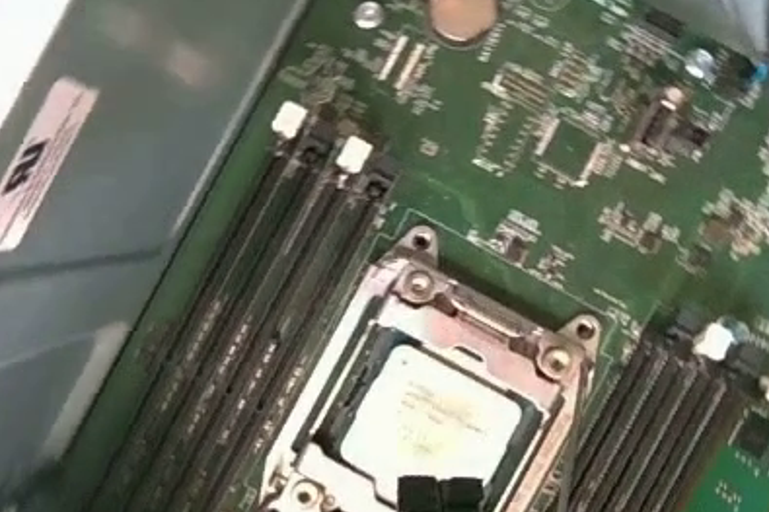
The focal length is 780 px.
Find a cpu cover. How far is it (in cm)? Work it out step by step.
Location: (485, 314)
Endpoints: (318, 365), (544, 487)
Span in the image = √((544 − 318)² + (487 − 365)²) = 257 px
True span ≈ 7.7 cm
Depth = focal length × true span ÷ span in the image = 780 × 7.7 ÷ 257 = 23.4 cm
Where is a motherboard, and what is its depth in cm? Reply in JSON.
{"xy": [592, 129], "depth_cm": 23.3}
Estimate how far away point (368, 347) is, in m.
0.228
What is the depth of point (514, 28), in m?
0.233
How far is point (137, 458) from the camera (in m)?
0.229
